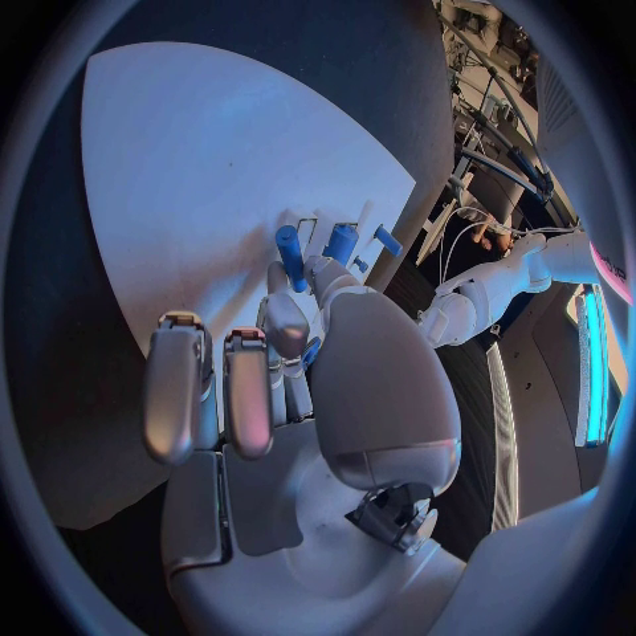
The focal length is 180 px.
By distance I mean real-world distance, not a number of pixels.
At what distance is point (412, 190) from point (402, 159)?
127mm

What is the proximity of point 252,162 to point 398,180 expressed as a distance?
0.693ft

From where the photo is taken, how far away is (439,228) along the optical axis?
1.18 meters

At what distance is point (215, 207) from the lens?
76 millimetres

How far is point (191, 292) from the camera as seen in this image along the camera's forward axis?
0.09 meters

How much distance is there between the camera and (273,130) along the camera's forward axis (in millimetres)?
71

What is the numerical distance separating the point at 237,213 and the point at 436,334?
342 millimetres

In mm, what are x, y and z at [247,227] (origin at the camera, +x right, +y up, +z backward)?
(-40, 43, -98)

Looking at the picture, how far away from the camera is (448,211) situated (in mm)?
1100

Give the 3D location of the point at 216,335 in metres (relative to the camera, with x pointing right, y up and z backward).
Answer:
(-0.080, -0.012, -0.134)

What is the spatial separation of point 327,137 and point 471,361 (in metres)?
2.39

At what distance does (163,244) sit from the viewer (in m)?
0.07

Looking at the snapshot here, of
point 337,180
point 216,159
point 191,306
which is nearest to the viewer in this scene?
point 216,159

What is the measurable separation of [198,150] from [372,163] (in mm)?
152

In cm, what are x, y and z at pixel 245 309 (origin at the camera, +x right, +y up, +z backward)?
(-5.7, 0.5, -14.4)

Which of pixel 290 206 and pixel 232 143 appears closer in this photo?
pixel 232 143

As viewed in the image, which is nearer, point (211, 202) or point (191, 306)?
point (211, 202)

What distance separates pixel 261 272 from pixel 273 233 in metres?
0.03

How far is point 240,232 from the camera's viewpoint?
0.10 meters

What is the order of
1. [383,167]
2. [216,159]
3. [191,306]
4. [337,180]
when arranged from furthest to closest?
1. [383,167]
2. [337,180]
3. [191,306]
4. [216,159]

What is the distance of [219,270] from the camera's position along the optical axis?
0.10m

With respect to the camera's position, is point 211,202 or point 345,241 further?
point 345,241

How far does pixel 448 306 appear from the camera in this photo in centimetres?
29.0
